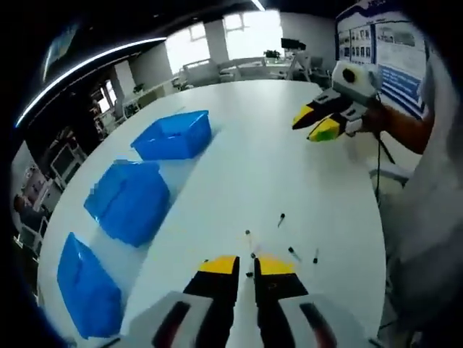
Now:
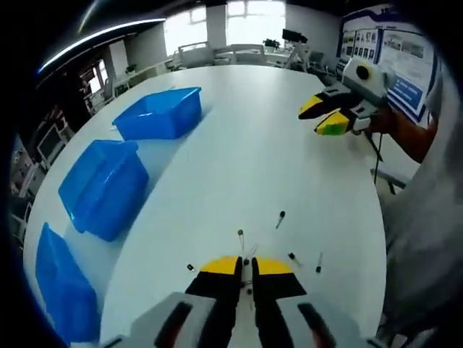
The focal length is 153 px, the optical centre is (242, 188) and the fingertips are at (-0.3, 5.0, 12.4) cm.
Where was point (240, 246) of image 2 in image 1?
[248, 243]
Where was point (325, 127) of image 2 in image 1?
[317, 135]
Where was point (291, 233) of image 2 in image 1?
[292, 231]
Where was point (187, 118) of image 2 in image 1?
[199, 139]
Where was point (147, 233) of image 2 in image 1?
[171, 239]
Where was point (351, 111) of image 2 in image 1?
[341, 115]
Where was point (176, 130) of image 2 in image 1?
[191, 151]
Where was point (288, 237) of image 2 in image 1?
[289, 234]
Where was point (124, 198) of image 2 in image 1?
[149, 210]
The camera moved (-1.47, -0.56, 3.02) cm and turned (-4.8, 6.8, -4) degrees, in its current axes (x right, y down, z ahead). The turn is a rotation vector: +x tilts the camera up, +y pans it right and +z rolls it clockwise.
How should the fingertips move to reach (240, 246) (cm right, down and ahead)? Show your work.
Match in image 1: (248, 243)
Lens distortion: small
Corrected for the turn = (248, 243) rotated by (4.8, -6.8, 4) degrees = (227, 229)
Parallax in y = 229 - 246 = -17 px
Pixels from centre = 229 - 188 = 41 px
Depth = (focal length · move down - pixels from centre · move ahead) / parallax = (153 · (-0.56) - 41 · 3.02) / (-17) = (-85.68 - 123.82) / (-17) = -209.5 / (-17) = 12.3 cm
Right of the camera ≈ -0.2 cm
Down from the camera ≈ 4.9 cm
From the fingertips = (right, down, depth) - fingertips = (-0.2, 4.9, 12.3) - (-0.3, 5.0, 12.4) = (0.1, -0.1, -0.1) cm
Between the fingers? yes
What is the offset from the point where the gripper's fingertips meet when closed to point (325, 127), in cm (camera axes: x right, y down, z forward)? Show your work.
Match in image 1: (317, 135)
Lens distortion: too large to triangulate
Depth by eye ≈ 15.2 cm
Right of the camera ≈ 9.9 cm
Down from the camera ≈ -7.2 cm
From the fingertips = (right, down, depth) - fingertips = (9.9, -7.2, 15.2) - (-0.3, 5.0, 12.4) = (10.2, -12.2, 2.8) cm
Between the fingers? no
